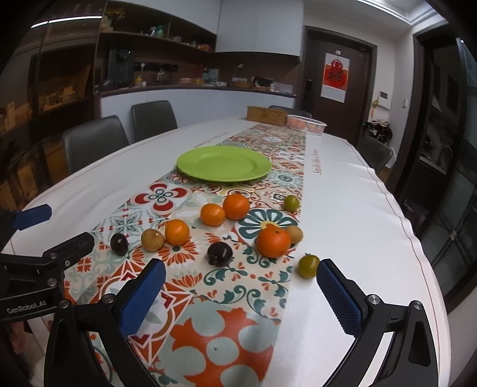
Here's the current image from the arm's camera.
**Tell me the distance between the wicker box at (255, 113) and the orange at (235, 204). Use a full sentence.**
Measured in 3D, the distance from the wicker box at (255, 113) to the orange at (235, 204) is 1.017m.

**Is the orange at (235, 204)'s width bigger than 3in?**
no

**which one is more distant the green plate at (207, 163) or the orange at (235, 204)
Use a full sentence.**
From the camera's viewpoint, the farther of the green plate at (207, 163) and the orange at (235, 204) is the green plate.

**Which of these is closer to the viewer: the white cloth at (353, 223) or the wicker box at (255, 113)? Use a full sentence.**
Looking at the white cloth at (353, 223) and the wicker box at (255, 113), what sits nearer the lens is the white cloth.

